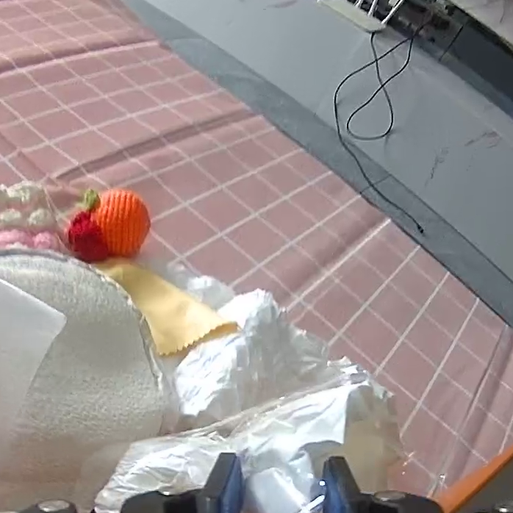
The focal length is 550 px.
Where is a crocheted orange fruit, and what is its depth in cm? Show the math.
Location: (123, 217)
Endpoints: (102, 231), (148, 210)
Size in pixels = √((148 − 102)² + (231 − 210)²) = 51 px
Actual size ≈ 3.2 cm
Depth = focal length × actual size ÷ size in pixels = 550 × 3.2 ÷ 51 = 34.5 cm
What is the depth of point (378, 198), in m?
1.420
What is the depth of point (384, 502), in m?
0.104
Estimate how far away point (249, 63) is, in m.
1.584
